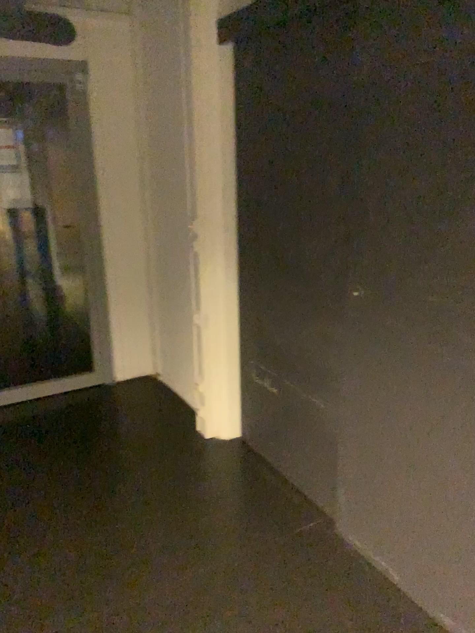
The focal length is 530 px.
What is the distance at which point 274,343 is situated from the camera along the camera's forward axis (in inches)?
97.8

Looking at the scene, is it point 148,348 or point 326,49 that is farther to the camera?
point 148,348

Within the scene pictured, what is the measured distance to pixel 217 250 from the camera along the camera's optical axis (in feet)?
8.74

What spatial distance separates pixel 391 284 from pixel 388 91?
1.94ft

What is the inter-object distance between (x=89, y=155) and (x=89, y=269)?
0.74 metres

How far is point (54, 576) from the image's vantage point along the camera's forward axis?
78.9 inches

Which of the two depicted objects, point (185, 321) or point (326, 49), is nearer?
point (326, 49)

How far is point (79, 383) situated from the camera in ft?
12.1

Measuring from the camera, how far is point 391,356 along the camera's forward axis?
69.2 inches

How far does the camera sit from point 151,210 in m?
3.41

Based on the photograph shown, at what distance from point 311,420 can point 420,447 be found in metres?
0.65

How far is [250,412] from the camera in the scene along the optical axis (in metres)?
2.84

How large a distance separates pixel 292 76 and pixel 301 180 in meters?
0.40

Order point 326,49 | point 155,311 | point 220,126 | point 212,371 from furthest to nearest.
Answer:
point 155,311
point 212,371
point 220,126
point 326,49

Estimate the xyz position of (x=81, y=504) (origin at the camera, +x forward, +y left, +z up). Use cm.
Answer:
(241, 71, -89)

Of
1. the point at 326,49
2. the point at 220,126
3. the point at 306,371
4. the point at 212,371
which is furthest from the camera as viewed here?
the point at 212,371

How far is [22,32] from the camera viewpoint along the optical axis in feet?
9.68

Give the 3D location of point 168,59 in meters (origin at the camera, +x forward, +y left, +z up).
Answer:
(2.85, 0.37, 1.35)

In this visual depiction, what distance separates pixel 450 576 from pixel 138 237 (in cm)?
267

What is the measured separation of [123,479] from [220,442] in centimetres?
58

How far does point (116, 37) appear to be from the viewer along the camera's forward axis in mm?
3229

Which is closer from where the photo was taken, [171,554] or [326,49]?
[326,49]

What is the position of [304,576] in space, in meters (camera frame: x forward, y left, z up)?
(1.99, -0.25, -1.00)
